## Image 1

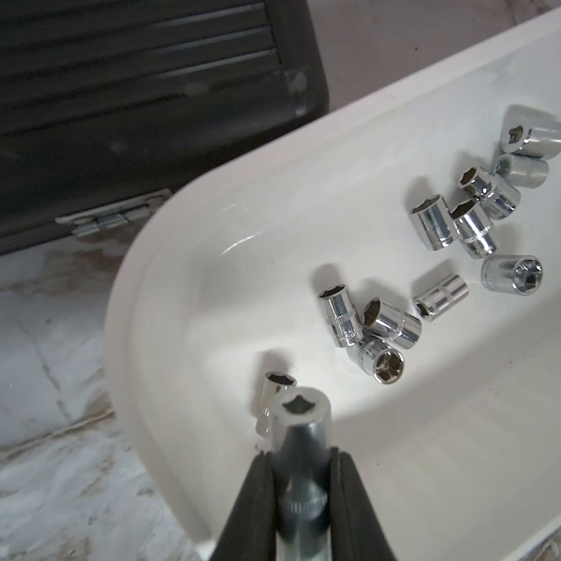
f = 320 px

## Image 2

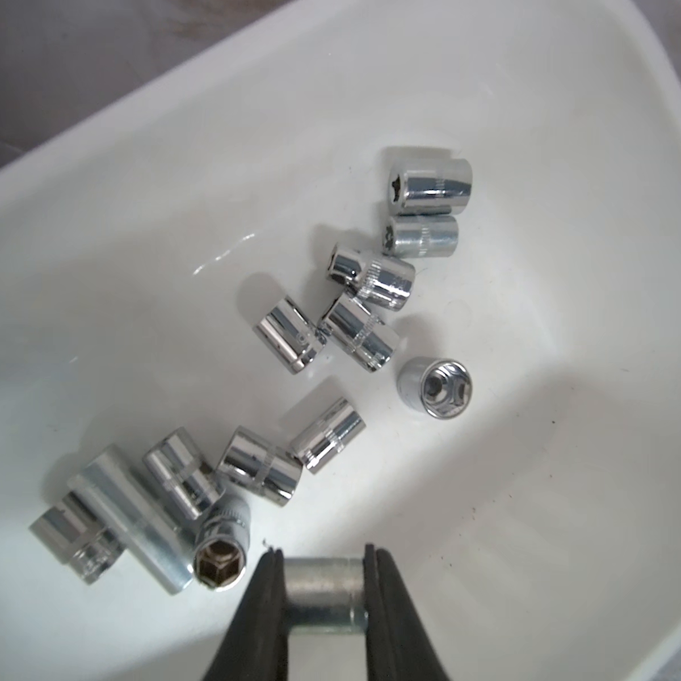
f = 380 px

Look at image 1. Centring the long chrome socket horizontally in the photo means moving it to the left.
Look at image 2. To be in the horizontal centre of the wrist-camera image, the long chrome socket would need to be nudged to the right.
